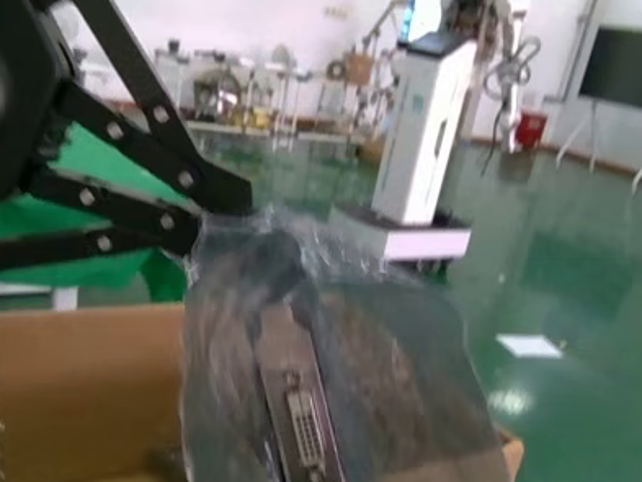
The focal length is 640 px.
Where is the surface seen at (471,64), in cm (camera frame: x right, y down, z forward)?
(72.0, -84.2, 313.3)

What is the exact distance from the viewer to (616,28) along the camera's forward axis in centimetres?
638.1

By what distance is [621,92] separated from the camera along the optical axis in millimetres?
6324

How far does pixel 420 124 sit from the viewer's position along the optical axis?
3117 mm

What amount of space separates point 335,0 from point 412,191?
139.41 inches

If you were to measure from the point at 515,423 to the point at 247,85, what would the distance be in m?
4.381

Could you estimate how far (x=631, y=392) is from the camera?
8.184ft

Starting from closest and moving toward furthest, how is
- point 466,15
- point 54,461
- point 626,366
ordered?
point 54,461 → point 626,366 → point 466,15

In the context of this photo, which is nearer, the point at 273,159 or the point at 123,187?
the point at 123,187

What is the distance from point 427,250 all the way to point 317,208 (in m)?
1.083

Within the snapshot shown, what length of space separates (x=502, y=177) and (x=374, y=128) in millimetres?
1314

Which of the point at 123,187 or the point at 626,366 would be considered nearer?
the point at 123,187

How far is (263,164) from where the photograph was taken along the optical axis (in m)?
5.164

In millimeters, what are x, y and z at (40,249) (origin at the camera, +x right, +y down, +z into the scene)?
(-94, 3, 214)

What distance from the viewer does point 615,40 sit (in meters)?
6.368

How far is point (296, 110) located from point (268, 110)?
32.3 centimetres

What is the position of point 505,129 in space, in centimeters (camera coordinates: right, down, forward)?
(92.5, -55.3, 325.6)

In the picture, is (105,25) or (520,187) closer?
(105,25)

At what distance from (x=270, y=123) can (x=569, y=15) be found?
140.49 inches

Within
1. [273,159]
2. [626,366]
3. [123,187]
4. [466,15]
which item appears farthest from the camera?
[273,159]

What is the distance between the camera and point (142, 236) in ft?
0.711

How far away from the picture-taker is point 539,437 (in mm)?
2078

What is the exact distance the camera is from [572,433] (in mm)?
2138
